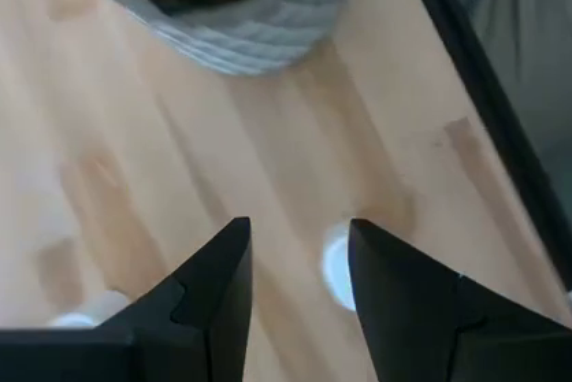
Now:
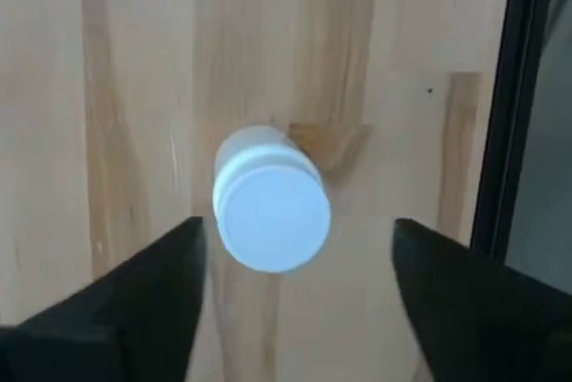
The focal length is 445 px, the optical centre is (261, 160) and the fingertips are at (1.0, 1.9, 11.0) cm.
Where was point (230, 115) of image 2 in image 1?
[318, 226]
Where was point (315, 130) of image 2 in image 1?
[375, 210]
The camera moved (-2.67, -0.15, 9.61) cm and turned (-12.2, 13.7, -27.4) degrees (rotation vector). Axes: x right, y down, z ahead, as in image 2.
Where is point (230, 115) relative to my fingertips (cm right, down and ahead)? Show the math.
Match in image 1: (318, 226)
Lens distortion: small
Without the rotation = (318, 226) rotated by (12.2, -13.7, 27.4) degrees = (200, 127)
Disparity in x = 200 - 230 = -30 px
Pixels from centre = 200 - 261 = -61 px
Depth = (focal length × move right - pixels from centre × move ahead) / disparity = (445 × (-2.67) - (-61) × 9.61) / (-30) = (-1188.15 - (-586.21)) / (-30) = -601.94 / (-30) = 20.1 cm
Right of the camera = (x - centre x) × depth / focal length = (230 - 261) × 20.1 / 445 = -1.4 cm
Down from the camera = (y - centre y) × depth / focal length = (115 - 160) × 20.1 / 445 = -2.0 cm
Offset = (right, down, depth) - fingertips = (-1.4, -2.0, 20.1) - (1.0, 1.9, 11.0) = (-2.4, -3.9, 9.1) cm
Between the fingers? no
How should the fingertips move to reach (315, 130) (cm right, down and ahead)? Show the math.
Match in image 1: (375, 210)
Lens distortion: small
Without the rotation = (375, 210) rotated by (12.2, -13.7, 27.4) degrees = (257, 139)
Disparity in x = 257 - 315 = -58 px
Pixels from centre = 257 - 261 = -4 px
Depth = (focal length × move right - pixels from centre × move ahead) / disparity = (445 × (-2.67) - (-4) × 9.61) / (-58) = (-1188.15 - (-38.44)) / (-58) = -1149.71 / (-58) = 19.8 cm
Right of the camera = (x - centre x) × depth / focal length = (315 - 261) × 19.8 / 445 = 2.4 cm
Down from the camera = (y - centre y) × depth / focal length = (130 - 160) × 19.8 / 445 = -1.3 cm
Offset = (right, down, depth) - fingertips = (2.4, -1.3, 19.8) - (1.0, 1.9, 11.0) = (1.4, -3.2, 8.8) cm
Between the fingers? no
